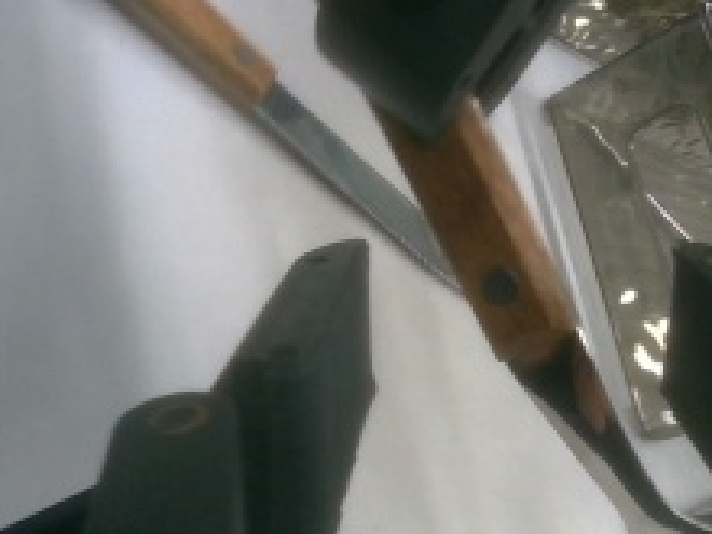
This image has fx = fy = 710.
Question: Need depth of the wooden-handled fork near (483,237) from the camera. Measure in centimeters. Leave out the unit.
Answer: 9.7

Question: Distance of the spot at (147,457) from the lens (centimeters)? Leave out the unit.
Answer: 6.5

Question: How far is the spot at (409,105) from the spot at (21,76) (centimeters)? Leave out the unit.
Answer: 8.9

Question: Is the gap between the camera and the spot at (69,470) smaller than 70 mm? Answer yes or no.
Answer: No

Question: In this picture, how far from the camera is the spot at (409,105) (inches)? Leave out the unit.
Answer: 3.6

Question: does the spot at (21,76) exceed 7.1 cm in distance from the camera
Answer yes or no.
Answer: Yes

